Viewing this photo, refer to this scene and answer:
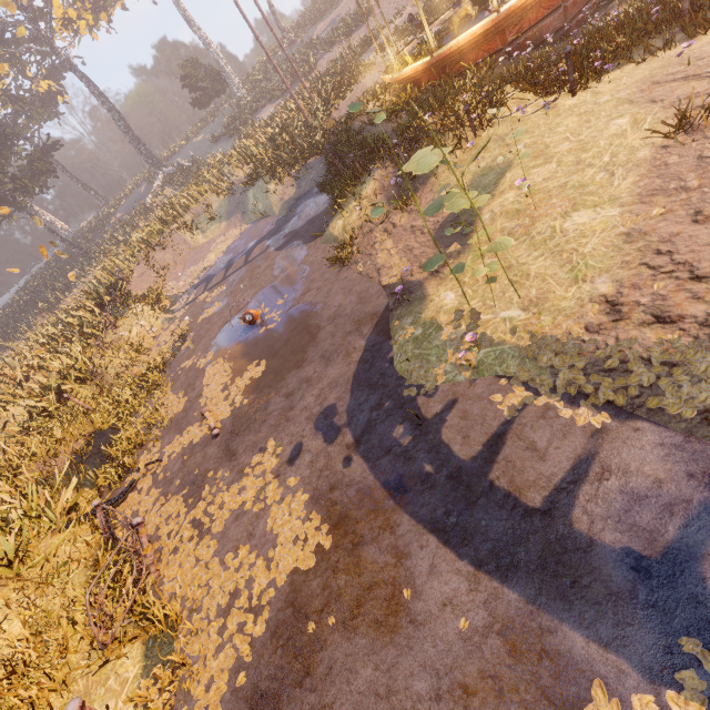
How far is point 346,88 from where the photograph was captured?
63.6ft

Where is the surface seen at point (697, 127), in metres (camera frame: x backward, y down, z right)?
(-5.04, -3.23, 4.85)

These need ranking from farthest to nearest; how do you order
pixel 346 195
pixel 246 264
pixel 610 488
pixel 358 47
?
pixel 358 47, pixel 246 264, pixel 346 195, pixel 610 488

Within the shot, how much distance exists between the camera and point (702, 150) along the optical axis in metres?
4.72

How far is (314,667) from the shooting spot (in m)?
3.87

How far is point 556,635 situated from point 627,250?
4325mm

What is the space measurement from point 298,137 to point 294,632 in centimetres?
2071

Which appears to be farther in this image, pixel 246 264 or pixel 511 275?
pixel 246 264

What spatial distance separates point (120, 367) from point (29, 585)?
31.1 ft

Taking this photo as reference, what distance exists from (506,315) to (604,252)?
1.41m

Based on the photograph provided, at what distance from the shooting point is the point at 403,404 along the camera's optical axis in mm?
5488

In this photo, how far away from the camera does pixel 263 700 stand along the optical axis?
3939 millimetres

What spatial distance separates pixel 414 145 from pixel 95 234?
52.2m

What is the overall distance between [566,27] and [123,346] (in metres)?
19.2

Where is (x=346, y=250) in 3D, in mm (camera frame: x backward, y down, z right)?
(-10211, -3015, -239)

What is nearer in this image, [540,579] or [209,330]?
[540,579]

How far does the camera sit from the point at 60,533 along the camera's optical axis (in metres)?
7.51

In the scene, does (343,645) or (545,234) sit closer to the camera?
(343,645)

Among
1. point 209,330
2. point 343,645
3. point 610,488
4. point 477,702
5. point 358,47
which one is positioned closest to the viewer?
point 477,702

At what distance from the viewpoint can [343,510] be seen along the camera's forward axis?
4891 mm

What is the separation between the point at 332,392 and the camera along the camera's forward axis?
6605mm

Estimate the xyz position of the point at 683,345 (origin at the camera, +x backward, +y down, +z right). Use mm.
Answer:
(-3498, -93, 3241)

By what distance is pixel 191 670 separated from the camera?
463 cm
